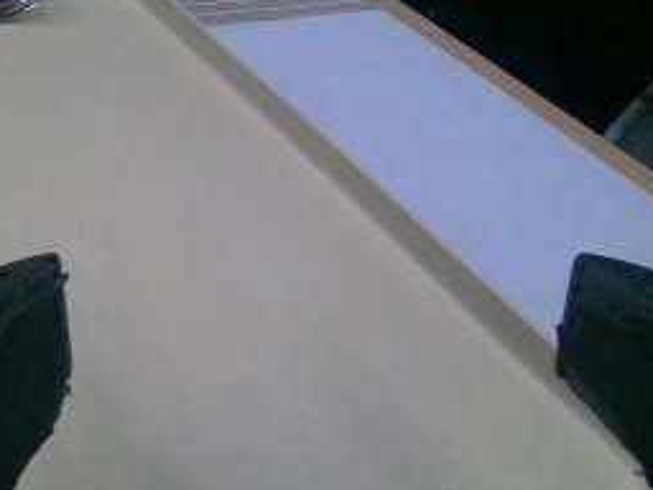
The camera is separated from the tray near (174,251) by 191 mm.
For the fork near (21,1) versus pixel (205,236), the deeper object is the fork near (21,1).
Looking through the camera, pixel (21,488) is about 124 mm away.
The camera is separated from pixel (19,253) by 166 mm.
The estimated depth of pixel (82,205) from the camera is 190 mm.
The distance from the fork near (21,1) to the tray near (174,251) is 171 mm.
